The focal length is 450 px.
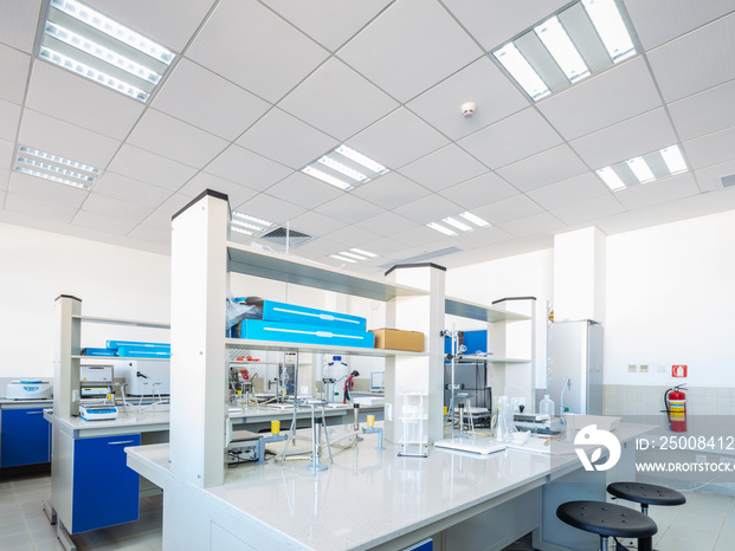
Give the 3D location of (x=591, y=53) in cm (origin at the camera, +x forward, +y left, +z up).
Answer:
(251, -124, 123)

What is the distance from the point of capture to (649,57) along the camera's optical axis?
2.49m

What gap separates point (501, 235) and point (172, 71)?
4.19 meters

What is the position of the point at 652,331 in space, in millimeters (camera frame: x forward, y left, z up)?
(5163, -3257, -642)

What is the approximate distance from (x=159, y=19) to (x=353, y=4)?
1002 millimetres

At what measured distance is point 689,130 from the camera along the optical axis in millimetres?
3209

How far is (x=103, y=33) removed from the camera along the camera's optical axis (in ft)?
8.06

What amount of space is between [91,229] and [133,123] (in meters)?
3.10

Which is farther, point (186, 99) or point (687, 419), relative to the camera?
point (687, 419)

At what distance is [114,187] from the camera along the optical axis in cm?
434

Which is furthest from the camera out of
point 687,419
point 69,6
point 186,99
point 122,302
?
point 122,302

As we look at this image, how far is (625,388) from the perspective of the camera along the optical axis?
526 cm

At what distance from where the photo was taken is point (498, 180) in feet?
13.3

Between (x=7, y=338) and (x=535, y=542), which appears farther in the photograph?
(x=7, y=338)

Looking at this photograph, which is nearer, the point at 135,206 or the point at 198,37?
the point at 198,37

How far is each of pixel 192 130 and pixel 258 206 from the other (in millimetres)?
1578

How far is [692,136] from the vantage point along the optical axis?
329cm

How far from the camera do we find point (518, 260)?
6611mm

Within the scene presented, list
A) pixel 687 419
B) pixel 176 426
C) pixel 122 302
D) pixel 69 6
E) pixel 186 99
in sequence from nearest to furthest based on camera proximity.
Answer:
1. pixel 176 426
2. pixel 69 6
3. pixel 186 99
4. pixel 687 419
5. pixel 122 302

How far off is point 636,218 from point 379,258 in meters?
3.43

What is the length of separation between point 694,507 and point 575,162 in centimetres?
328

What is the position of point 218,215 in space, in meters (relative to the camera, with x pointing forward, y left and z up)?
(1.56, 0.52, 0.21)

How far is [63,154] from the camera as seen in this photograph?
3641 mm
